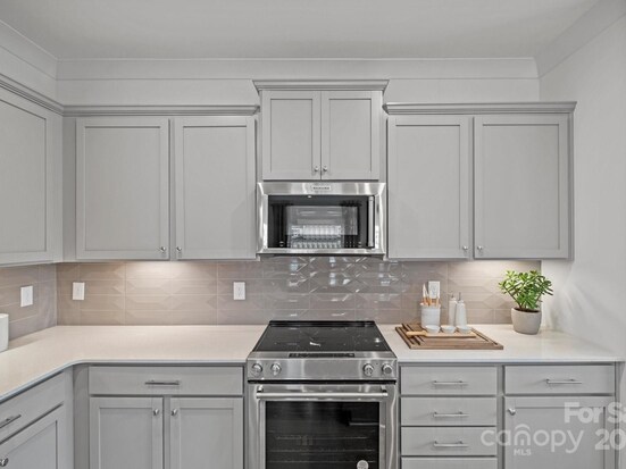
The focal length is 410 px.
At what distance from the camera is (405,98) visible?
2672 mm

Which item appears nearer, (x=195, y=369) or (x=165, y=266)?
(x=195, y=369)

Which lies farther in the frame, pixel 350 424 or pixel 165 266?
pixel 165 266

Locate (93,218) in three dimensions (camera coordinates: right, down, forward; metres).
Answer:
(-1.30, -0.09, 2.43)

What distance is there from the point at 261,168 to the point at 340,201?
49cm

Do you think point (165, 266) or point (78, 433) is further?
point (165, 266)

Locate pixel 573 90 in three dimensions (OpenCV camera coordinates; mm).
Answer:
(1510, -837, 2338)

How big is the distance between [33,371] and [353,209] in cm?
175

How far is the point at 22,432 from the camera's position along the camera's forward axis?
1713 mm

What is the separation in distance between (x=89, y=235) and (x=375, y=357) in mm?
1792

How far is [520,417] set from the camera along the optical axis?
2016 millimetres

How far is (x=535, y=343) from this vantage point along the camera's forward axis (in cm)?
226

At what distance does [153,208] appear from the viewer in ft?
7.92

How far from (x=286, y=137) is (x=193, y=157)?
563mm

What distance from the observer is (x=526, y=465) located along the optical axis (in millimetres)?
2016

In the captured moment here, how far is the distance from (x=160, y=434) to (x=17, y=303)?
1208 millimetres

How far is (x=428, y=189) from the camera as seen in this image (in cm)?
239

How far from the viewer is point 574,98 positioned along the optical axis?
233 centimetres

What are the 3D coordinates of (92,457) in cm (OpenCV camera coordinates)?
(-110, 112, 205)

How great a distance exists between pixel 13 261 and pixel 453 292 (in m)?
2.54

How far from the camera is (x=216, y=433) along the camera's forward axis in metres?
2.04
